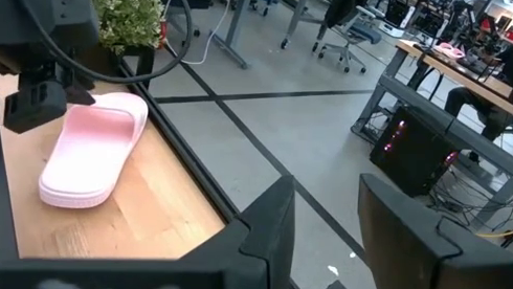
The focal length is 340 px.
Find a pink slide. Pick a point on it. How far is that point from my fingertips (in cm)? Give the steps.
Where the fingertips would meet: pixel (324, 188), depth ≈ 10.9 cm
Pink slide: pixel (104, 125), depth ≈ 47.7 cm
Ahead = object depth − fingertip depth = 47.7 − 10.9 = 36.8 cm
Right of the fingertips ≈ -27.6 cm
Down from the fingertips ≈ -2.7 cm
Total distance = √(ahead² + right² + down²) = √(36.8² + (-27.6)² + (-2.7)²) = 46.1 cm
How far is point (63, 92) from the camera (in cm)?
34.4
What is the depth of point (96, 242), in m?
0.38
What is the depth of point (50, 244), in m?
0.35
